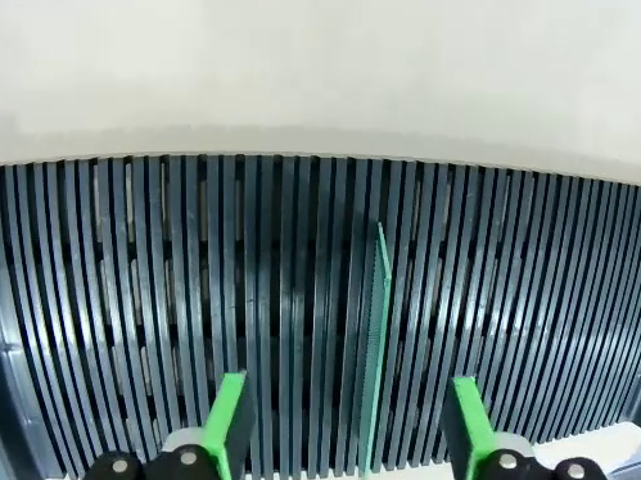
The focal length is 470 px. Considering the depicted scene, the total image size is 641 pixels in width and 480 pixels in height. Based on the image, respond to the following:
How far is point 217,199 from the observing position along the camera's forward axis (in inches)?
7.62

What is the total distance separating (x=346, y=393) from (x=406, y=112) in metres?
0.147

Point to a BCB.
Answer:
(374, 370)

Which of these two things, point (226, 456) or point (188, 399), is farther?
point (188, 399)

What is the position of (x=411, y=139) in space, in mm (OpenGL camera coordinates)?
(45, 51, -223)

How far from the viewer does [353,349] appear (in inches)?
8.84

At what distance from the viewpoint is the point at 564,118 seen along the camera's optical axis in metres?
0.233

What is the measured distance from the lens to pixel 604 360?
0.843 ft

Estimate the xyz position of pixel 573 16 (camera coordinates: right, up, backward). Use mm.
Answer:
(144, 132, -216)

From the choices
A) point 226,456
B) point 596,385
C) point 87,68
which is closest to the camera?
point 226,456

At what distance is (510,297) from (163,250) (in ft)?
0.577

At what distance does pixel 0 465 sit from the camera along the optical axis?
0.181 metres

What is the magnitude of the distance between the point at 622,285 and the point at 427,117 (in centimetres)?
16.3

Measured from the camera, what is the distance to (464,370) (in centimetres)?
24.0

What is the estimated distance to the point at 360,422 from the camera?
23.6 cm

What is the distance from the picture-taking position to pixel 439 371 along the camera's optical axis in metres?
0.237

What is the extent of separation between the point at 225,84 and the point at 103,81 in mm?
59

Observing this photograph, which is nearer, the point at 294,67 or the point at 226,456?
the point at 226,456
